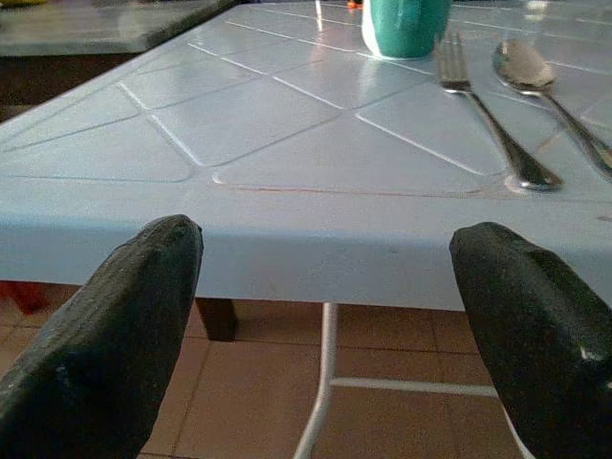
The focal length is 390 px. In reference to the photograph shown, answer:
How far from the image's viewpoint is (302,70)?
37.9 cm

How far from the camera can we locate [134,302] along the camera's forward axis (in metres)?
0.07

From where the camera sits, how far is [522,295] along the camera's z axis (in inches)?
2.85

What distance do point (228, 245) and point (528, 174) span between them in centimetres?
14.5

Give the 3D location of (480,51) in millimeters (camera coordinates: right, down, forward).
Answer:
(181, -181, 401)

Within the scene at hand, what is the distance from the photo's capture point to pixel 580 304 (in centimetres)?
6.4

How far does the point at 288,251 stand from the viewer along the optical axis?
164 mm

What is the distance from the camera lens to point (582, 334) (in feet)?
0.20

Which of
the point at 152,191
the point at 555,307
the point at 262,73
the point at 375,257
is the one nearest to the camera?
the point at 555,307

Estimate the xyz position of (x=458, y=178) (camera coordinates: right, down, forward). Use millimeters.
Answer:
(75, -23, 190)

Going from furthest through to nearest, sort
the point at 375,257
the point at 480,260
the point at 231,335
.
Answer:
1. the point at 231,335
2. the point at 375,257
3. the point at 480,260

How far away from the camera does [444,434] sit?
779mm

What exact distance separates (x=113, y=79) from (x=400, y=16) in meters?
0.29

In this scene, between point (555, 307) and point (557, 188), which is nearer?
point (555, 307)

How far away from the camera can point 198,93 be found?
13.19 inches

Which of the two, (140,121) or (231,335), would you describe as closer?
(140,121)

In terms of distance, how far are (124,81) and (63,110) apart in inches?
3.38

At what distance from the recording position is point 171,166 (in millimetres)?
218

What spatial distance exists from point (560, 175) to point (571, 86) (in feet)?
0.52

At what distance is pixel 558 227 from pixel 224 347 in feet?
3.00

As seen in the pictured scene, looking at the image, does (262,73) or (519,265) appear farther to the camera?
(262,73)

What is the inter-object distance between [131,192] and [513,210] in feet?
0.59

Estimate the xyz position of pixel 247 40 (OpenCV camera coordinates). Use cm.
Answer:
(-8.2, -25.9, 54.1)
